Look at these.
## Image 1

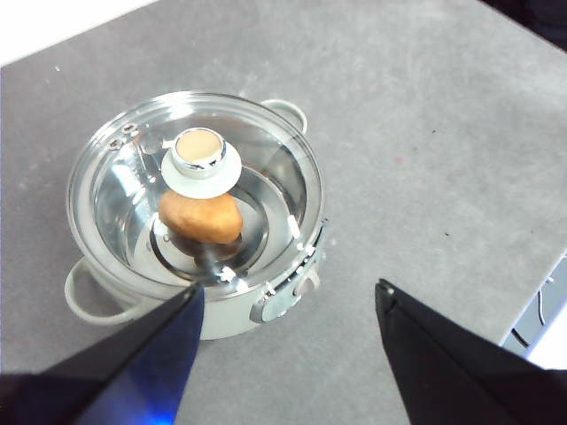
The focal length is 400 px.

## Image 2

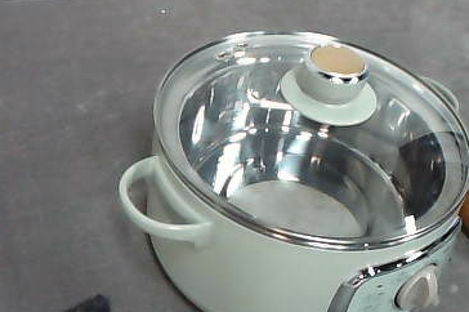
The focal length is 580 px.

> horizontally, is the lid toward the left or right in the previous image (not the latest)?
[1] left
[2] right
1
